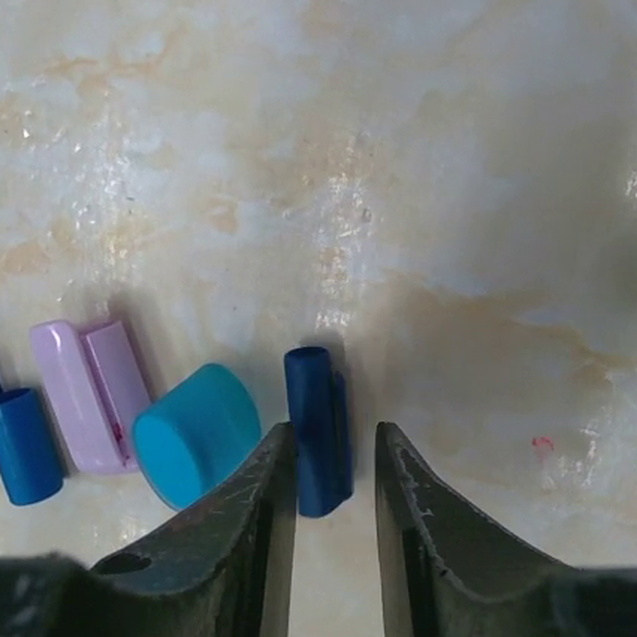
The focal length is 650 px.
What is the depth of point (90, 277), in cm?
17.0
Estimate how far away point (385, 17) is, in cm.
13.2
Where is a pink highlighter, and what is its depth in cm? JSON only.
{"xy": [91, 377], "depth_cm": 16.1}
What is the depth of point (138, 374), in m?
0.169
